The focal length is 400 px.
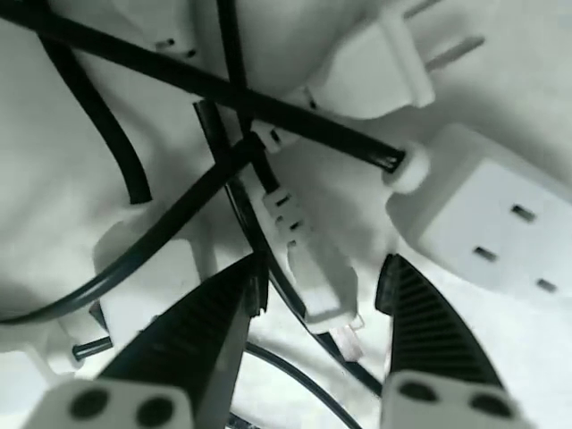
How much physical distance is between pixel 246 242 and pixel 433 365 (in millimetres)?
65

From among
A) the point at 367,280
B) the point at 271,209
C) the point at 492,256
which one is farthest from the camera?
the point at 367,280

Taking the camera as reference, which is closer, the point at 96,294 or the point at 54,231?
the point at 96,294

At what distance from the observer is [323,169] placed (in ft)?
0.381

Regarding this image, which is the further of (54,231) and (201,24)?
(54,231)

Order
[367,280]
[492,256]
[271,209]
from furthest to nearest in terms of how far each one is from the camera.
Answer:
[367,280] > [271,209] > [492,256]

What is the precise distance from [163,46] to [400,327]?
8.7 centimetres

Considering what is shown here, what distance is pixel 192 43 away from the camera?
99mm

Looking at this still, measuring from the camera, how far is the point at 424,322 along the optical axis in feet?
0.308

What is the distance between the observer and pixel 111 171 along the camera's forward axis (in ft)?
0.385

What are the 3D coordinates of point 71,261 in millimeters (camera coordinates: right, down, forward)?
(-67, 17, 132)

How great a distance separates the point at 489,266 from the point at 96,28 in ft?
0.362

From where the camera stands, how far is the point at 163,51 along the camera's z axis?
0.323ft

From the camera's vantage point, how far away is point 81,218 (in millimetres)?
124

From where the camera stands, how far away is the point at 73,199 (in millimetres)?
121

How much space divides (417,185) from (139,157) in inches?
2.95

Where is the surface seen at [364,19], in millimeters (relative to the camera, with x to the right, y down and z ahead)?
(20, -45, 96)

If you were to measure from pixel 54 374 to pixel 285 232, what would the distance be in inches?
3.78

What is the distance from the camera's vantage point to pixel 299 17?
0.099 meters

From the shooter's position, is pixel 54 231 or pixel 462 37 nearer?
pixel 462 37

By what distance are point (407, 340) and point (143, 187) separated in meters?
0.076

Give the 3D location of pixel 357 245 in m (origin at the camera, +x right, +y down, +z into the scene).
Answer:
(0.024, 0.011, 0.128)

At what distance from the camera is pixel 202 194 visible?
0.104m
